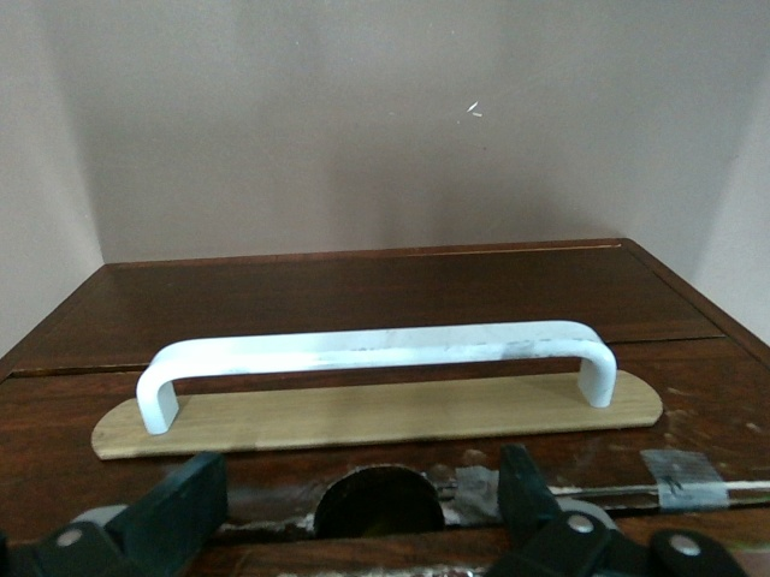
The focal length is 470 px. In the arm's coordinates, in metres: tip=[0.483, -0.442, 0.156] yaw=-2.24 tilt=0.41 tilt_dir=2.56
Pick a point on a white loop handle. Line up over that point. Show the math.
White loop handle: pixel (374, 352)
Where the gripper would land: (359, 469)
Offset right in the image ≈ 0.007 m
Offset up in the image ≈ 0.043 m
Image right, in the arm's axes = (cos(yaw), sin(yaw)) = (cos(-2.24), sin(-2.24)) = (-0.620, -0.784)
Image up, in the arm's axes = (-sin(yaw), cos(yaw)) = (0.784, -0.620)
Move = offset right · image right + offset up · image up = 0.007 · (-0.620, -0.784) + 0.043 · (0.784, -0.620) = (0.029, -0.032) m
New position = tip + move = (0.483, -0.442) + (0.029, -0.032) = (0.512, -0.474) m
Distance to move = √(0.029² + (-0.032)²) = 0.043 m
Lined up before moving (within 0.02 m)? 0.043 ≥ 0.02, so no
